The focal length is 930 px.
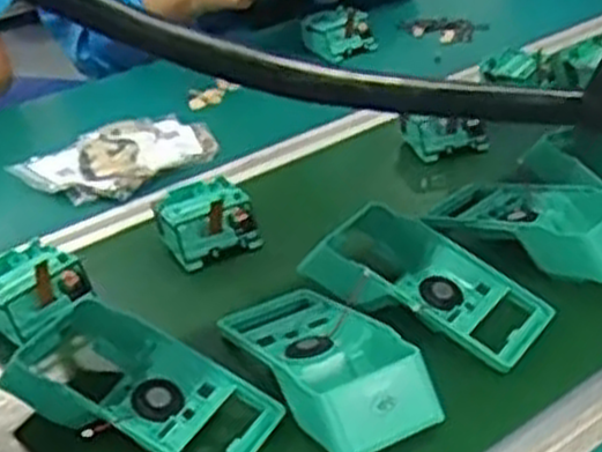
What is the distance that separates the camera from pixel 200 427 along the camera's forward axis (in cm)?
60.6

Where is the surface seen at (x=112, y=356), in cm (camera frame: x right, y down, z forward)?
(-13.9, 9.6, 68.4)

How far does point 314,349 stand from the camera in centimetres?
65.5

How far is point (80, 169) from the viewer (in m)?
0.894

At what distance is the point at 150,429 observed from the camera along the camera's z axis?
593 millimetres

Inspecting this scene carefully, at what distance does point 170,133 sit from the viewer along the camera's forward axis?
963mm

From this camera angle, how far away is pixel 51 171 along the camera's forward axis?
35.10 inches

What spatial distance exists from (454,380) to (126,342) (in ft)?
0.757

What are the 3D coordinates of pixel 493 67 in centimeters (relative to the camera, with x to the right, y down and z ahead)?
(21.2, -17.4, 101.5)

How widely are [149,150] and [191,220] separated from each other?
16.9 centimetres

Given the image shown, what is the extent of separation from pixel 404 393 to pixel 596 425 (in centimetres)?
13.3

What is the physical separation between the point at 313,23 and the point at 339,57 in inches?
2.02

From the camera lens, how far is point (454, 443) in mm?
598

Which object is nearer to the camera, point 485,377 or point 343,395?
point 343,395

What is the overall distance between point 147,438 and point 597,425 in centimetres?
29.1

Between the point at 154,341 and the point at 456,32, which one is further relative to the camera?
the point at 456,32

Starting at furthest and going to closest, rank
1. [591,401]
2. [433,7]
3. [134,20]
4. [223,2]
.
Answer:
[433,7]
[223,2]
[591,401]
[134,20]

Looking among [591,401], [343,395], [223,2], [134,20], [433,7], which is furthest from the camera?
[433,7]

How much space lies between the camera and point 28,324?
70.3cm

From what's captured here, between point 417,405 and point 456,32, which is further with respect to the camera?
point 456,32

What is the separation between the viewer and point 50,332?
0.637 meters

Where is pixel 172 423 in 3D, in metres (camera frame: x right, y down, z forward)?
(-0.083, 0.127, 0.596)

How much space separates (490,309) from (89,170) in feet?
1.365
